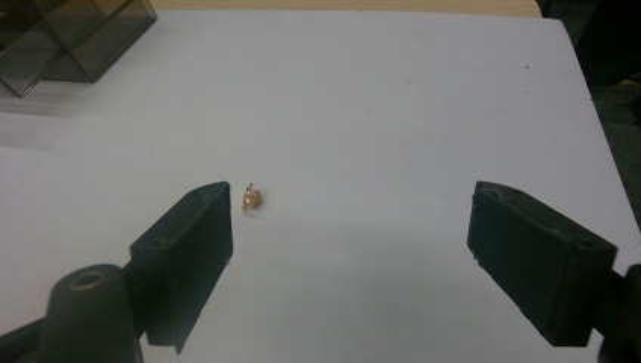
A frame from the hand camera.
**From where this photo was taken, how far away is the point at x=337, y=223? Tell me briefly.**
The camera is 208 mm from the point at x=337, y=223.

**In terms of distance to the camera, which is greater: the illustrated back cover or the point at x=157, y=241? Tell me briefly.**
I'd need a view that shows the illustrated back cover, and this one doesn't.

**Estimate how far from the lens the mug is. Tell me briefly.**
I'd need a view that shows the mug, and this one doesn't.

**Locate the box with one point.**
x=68, y=38

